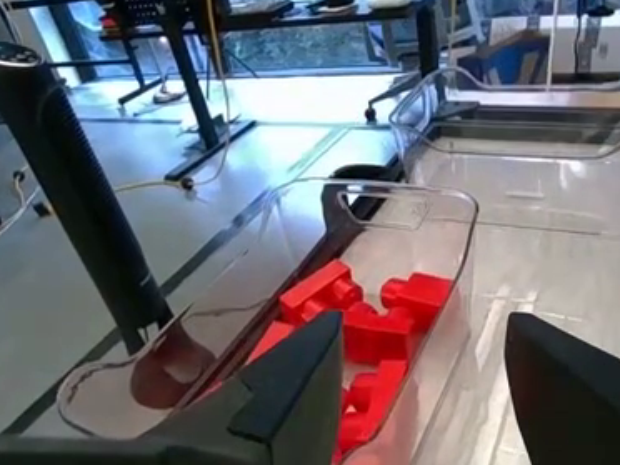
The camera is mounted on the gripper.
The range from the camera to the surface at (x=242, y=99) is 3.67 m.
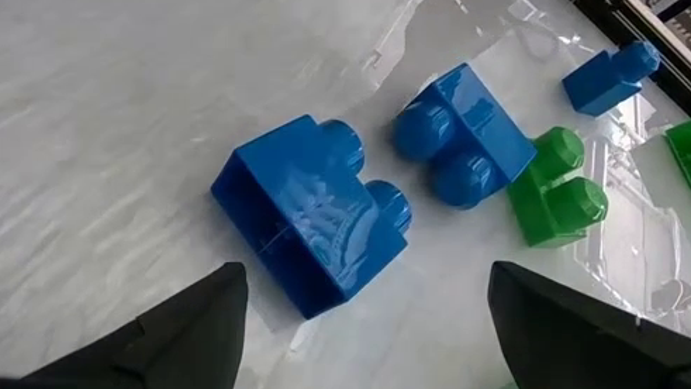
The range from the camera to the surface at (x=580, y=220) is 0.25 m.
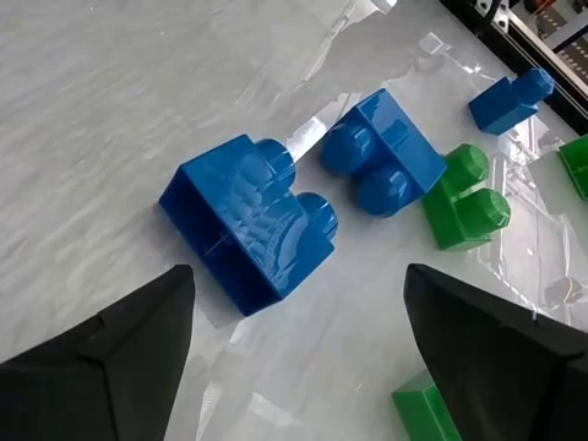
The range from the camera to the surface at (x=295, y=342) is 0.18 m.
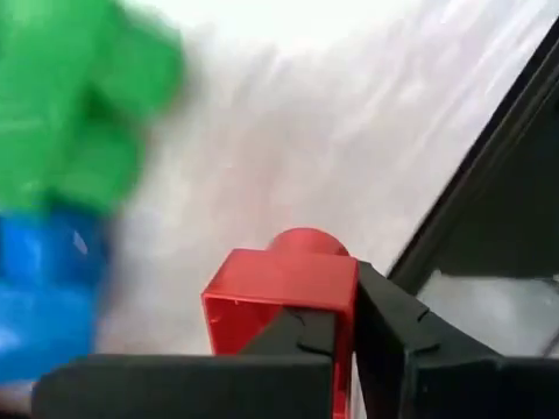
The range from the camera to the surface at (x=353, y=151) is 0.15 m.
